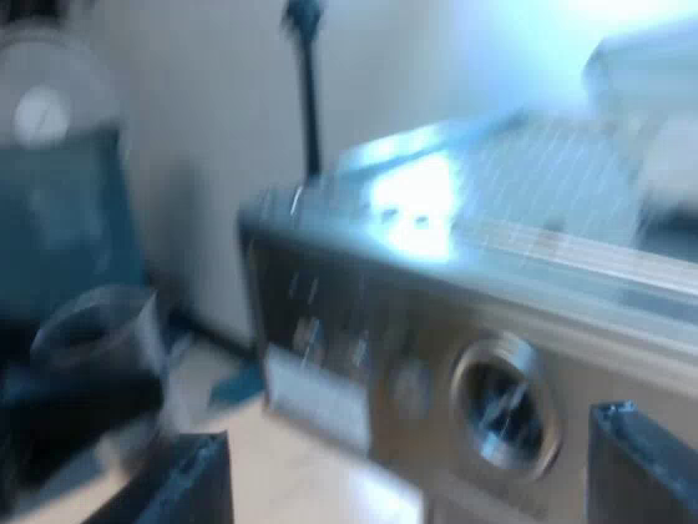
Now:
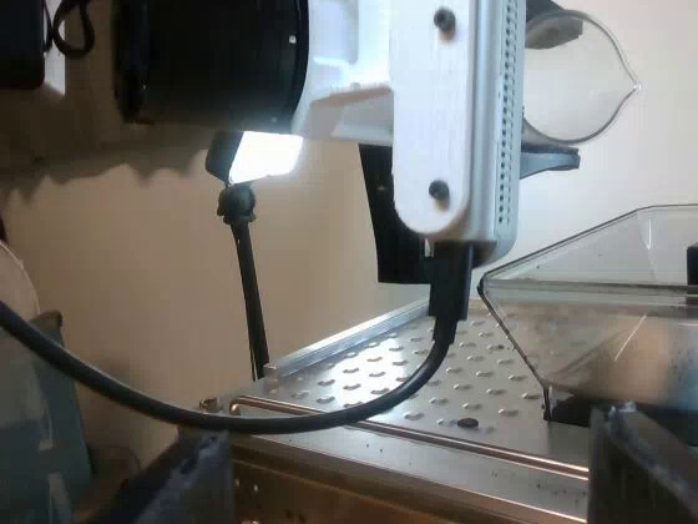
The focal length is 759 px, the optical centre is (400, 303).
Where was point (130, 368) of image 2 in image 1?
[184, 198]
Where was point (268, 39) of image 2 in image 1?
out of view
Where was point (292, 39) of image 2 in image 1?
out of view
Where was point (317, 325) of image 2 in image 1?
hidden
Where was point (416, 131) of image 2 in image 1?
out of view
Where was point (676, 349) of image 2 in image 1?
out of view
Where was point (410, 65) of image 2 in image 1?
out of view
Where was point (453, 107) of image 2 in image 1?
out of view
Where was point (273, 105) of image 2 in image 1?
out of view
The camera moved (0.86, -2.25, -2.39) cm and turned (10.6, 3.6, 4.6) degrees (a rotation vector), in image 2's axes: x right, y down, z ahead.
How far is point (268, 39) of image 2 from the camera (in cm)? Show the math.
Same point in image 1: out of view, so can't triangulate
Estimated depth ≈ 25.1 cm
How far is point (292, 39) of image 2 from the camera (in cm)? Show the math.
Same point in image 1: out of view, so can't triangulate
Estimated depth ≈ 25.8 cm
